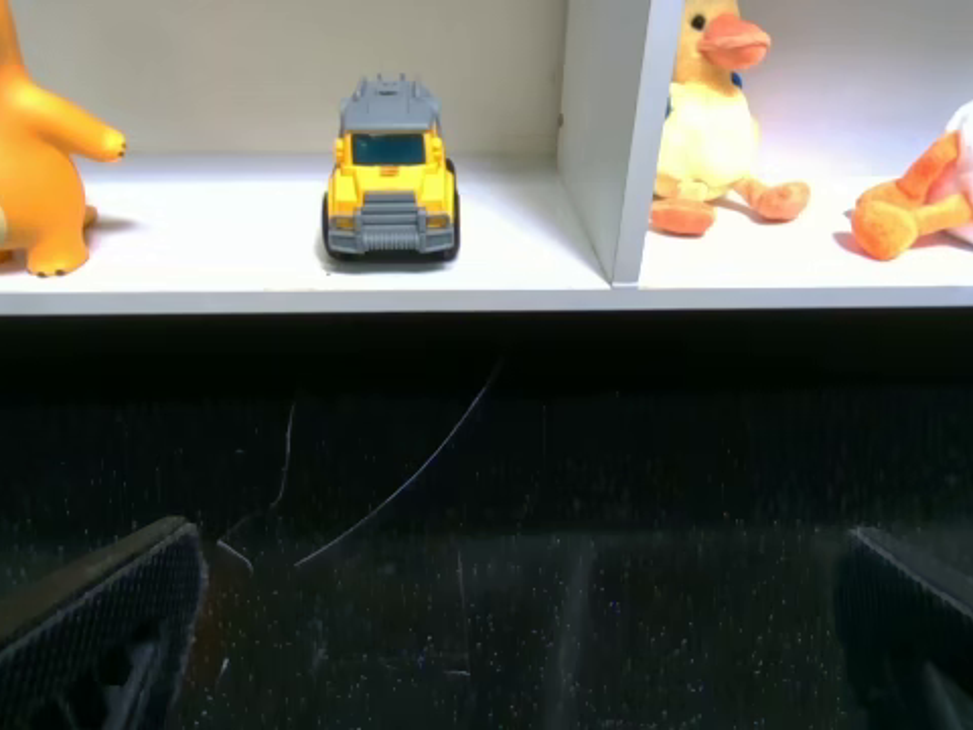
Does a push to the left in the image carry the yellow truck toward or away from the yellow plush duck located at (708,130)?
away from
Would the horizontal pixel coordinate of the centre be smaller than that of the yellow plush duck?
yes
